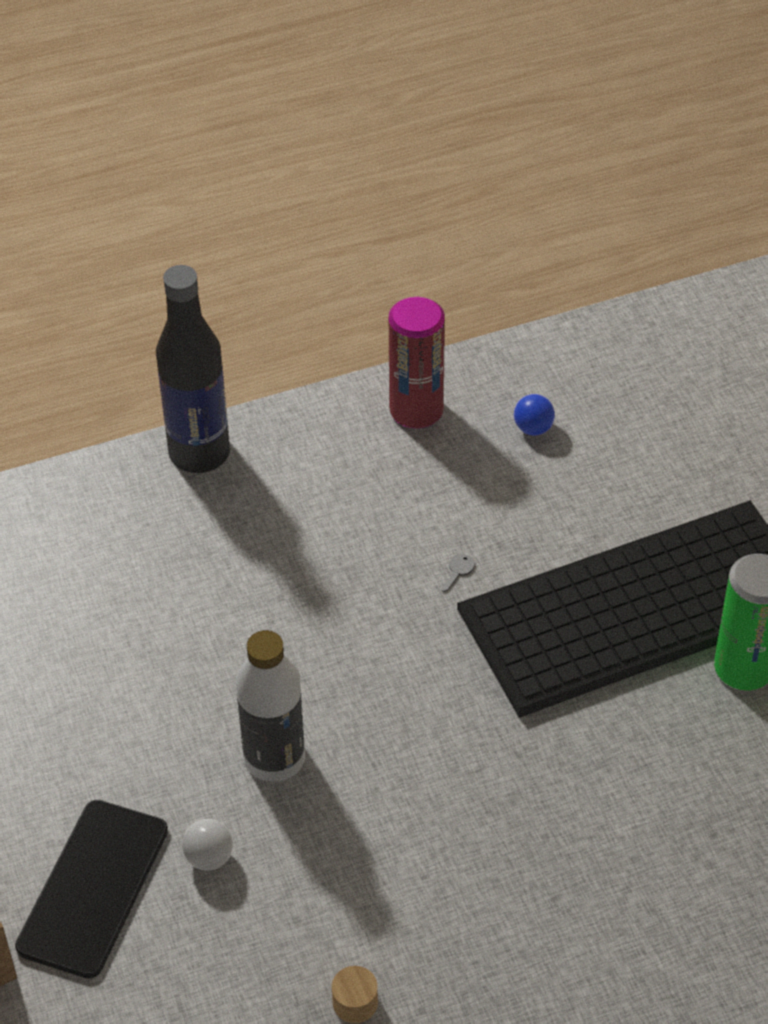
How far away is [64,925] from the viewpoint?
71.89 inches

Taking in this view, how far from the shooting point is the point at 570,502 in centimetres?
211.8

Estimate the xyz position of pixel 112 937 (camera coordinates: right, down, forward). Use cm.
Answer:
(-21.9, 34.4, 181.9)

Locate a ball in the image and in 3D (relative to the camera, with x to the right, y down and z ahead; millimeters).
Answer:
(534, 414), at (143, -93, 2143)

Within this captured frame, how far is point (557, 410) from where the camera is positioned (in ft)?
7.197

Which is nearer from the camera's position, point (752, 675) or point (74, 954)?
point (74, 954)

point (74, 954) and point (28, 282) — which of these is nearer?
point (74, 954)

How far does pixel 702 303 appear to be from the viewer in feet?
7.499

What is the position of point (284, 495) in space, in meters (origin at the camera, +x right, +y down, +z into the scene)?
(-0.094, -0.016, 2.127)

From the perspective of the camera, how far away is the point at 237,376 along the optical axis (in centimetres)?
350.7

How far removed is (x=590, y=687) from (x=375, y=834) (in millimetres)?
236

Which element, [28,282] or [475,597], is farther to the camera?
[28,282]

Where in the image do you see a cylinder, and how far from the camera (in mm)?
[354,994], 1763 mm

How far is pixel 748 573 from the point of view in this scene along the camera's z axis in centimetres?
189.2

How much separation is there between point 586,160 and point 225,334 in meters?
0.720

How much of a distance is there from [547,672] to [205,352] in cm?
42.2

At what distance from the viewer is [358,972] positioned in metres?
1.776

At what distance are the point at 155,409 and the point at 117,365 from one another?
0.376 feet

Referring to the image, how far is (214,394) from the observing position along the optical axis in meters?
2.076
